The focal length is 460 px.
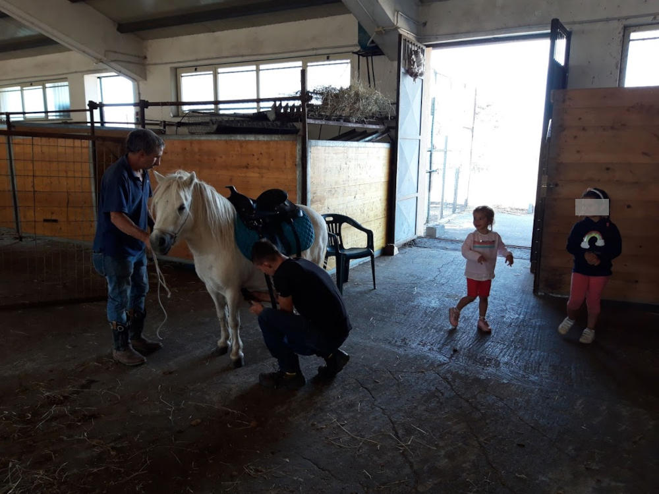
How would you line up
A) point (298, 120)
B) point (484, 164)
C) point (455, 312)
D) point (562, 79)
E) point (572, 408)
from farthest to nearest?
point (484, 164) → point (562, 79) → point (298, 120) → point (455, 312) → point (572, 408)

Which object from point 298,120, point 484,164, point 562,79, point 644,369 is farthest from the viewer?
point 484,164

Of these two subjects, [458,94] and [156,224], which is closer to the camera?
[156,224]

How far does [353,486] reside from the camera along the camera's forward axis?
195cm

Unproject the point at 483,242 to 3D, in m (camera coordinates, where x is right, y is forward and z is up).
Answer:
(1.19, 3.54, 0.04)

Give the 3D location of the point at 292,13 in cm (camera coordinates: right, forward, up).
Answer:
(-63, 769, 395)

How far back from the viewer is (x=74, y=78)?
10.9 metres

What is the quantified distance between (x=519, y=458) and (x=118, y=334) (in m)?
2.51

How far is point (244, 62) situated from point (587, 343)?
764 centimetres

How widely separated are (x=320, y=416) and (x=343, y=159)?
335cm

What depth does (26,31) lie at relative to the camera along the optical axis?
1004 cm

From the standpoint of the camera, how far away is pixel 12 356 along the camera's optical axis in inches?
126

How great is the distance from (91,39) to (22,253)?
5047 millimetres

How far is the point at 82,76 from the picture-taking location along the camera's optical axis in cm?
1074

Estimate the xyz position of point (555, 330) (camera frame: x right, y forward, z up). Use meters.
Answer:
(1.83, 3.68, -0.68)

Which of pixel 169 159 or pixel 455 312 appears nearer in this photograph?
pixel 455 312

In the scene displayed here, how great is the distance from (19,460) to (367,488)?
160 centimetres

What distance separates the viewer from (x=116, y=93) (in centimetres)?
1089

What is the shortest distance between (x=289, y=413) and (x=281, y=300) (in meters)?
0.61

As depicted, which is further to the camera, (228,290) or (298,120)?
(298,120)

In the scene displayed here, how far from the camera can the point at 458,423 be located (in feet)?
7.88

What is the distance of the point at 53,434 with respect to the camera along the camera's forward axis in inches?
90.6

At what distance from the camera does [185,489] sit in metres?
1.92
